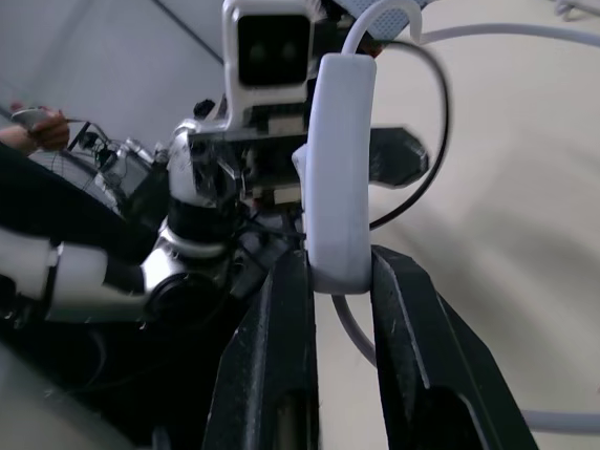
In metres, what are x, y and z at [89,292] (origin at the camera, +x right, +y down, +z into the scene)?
(-0.176, 0.056, 0.344)

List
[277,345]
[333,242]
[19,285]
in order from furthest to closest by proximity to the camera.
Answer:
[19,285] → [333,242] → [277,345]

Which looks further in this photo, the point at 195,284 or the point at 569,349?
the point at 195,284

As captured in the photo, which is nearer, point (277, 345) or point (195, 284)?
point (277, 345)

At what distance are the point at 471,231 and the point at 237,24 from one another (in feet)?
0.65

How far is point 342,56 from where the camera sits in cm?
9.9

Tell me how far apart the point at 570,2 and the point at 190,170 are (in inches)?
13.98

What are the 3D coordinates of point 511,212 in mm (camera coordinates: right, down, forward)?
(136, -8, 266)

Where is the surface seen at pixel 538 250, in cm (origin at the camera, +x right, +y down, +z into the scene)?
(13.6, 1.4, 23.5)

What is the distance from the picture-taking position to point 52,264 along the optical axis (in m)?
0.33

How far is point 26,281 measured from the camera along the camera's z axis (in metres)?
0.32

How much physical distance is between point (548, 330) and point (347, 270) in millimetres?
170

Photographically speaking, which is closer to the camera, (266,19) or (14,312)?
(266,19)

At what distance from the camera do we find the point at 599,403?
17.1cm

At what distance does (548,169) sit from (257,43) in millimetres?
197

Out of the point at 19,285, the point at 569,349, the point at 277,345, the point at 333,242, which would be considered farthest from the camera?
the point at 19,285

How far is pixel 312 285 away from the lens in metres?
0.09

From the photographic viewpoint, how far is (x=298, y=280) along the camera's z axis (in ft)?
0.26

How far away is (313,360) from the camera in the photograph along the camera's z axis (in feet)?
0.21

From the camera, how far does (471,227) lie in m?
0.28

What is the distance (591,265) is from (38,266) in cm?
37.3

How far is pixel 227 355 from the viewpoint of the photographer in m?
0.07

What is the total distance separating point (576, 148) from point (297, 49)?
185 mm
